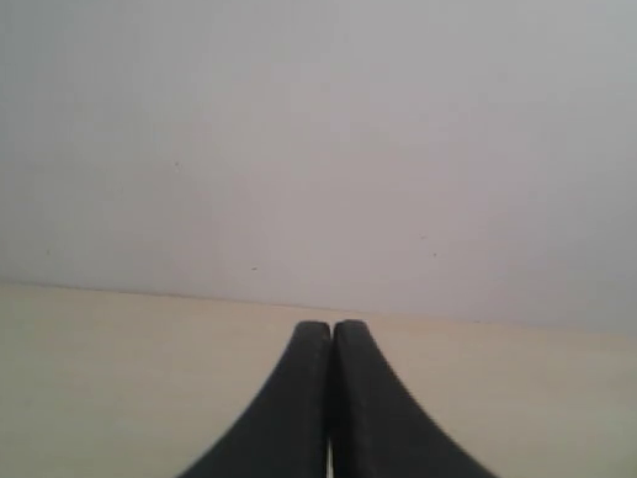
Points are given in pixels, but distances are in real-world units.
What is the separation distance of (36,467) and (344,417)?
17.16 inches

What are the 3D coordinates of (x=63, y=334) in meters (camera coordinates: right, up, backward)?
(-0.257, -0.095, -0.629)

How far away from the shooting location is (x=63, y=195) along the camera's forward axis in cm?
69.6

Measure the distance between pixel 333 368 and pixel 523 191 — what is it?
61.2 cm

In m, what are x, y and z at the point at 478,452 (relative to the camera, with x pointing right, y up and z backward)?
(0.127, -0.169, -0.496)

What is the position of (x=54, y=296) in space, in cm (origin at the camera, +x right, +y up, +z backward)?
(-30.0, -6.4, -70.8)

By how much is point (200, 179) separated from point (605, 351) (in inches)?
19.23

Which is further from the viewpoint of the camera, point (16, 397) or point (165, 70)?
point (165, 70)

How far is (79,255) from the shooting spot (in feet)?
2.365

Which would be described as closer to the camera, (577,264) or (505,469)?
(505,469)

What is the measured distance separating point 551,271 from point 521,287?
37mm

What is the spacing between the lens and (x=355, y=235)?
694 millimetres

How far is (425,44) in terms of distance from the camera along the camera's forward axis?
61.6cm

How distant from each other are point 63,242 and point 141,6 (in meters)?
0.285

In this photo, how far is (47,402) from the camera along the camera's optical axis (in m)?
0.523

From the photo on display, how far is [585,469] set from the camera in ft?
1.605

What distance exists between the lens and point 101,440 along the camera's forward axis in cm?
48.2

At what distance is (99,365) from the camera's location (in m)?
0.580

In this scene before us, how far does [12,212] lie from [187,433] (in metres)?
0.373

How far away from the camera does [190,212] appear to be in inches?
27.36

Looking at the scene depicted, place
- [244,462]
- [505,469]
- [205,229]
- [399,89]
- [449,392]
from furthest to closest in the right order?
[205,229]
[399,89]
[449,392]
[505,469]
[244,462]

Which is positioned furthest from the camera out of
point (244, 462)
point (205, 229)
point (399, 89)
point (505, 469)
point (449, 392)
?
point (205, 229)

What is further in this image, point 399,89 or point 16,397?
point 399,89
